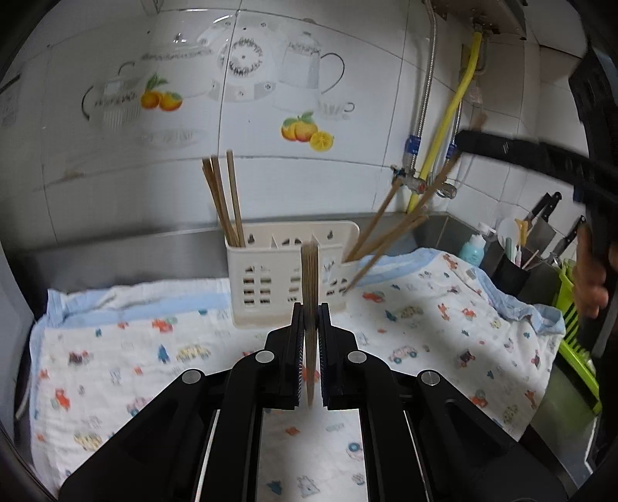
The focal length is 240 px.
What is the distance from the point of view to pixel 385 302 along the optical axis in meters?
0.440

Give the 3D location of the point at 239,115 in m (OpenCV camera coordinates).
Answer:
(-0.109, -0.204, 0.309)

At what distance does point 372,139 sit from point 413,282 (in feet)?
1.072

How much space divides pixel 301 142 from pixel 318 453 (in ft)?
1.478

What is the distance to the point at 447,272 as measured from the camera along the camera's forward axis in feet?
1.831

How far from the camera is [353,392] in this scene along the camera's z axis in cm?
6.8

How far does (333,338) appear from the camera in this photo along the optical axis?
0.092 metres

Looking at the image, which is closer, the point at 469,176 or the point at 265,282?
the point at 265,282

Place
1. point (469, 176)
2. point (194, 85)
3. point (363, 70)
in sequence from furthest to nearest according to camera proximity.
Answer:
point (469, 176), point (363, 70), point (194, 85)

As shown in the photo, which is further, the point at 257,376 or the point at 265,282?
the point at 265,282

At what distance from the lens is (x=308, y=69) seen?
30.8 centimetres

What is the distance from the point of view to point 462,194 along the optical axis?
23.91 inches

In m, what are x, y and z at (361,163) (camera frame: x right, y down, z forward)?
(0.100, -0.173, 0.452)

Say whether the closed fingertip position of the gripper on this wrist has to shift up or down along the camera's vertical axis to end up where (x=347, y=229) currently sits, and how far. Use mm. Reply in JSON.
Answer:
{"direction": "up", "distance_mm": 67}

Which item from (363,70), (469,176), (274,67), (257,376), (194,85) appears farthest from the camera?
(469,176)

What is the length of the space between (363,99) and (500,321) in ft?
1.883

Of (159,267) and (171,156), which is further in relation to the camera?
(159,267)

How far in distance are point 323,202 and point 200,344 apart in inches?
13.29

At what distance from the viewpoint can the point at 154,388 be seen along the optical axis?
8.51 inches

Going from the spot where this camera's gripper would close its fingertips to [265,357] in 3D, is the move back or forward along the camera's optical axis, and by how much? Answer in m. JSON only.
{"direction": "back", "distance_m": 0.051}

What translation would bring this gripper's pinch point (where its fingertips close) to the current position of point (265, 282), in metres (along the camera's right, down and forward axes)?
(-0.060, 0.007, 0.176)

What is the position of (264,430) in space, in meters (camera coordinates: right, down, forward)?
(-0.054, 0.207, 0.211)

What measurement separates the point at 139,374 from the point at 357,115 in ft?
1.811

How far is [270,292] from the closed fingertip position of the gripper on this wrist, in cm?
19.8

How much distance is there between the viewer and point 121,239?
0.287 metres

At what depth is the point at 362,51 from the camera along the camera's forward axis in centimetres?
31.7

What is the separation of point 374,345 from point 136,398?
1.172 feet
